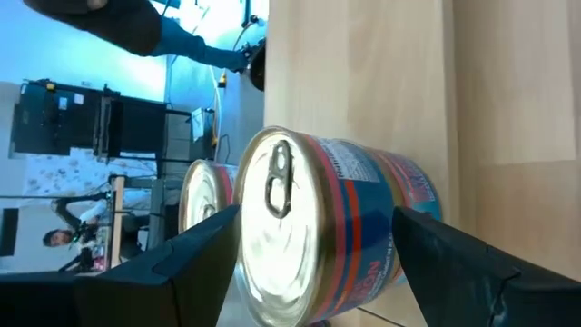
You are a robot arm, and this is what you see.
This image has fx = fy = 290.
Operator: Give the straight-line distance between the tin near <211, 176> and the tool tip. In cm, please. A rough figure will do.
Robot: 10 cm in a straight line.
